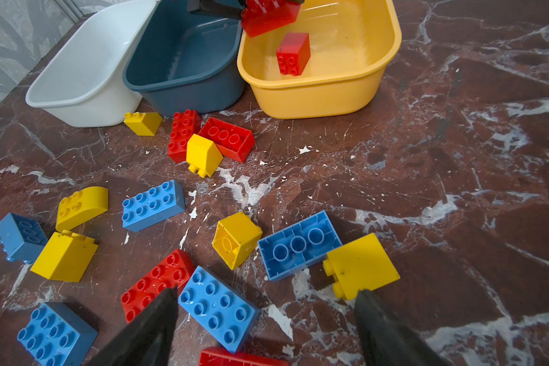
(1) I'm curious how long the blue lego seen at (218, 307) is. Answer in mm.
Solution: About 65 mm.
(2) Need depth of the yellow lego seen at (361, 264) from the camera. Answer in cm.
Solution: About 15.6 cm.
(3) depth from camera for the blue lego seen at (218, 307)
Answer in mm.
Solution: About 176 mm.
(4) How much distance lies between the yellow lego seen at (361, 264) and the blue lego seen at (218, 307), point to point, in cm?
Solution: About 11.6 cm.
